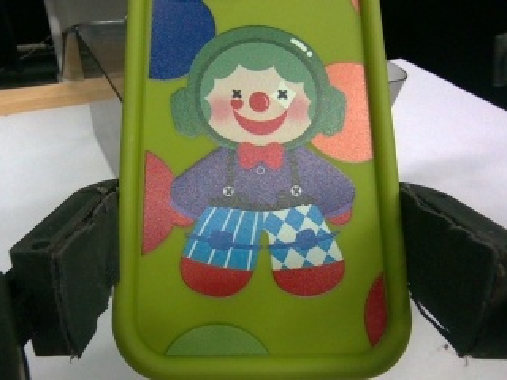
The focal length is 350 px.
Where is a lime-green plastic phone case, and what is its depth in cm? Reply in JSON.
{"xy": [260, 288], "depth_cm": 8.2}
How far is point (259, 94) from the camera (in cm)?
8.8
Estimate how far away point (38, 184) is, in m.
0.278
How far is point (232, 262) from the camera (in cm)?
8.2
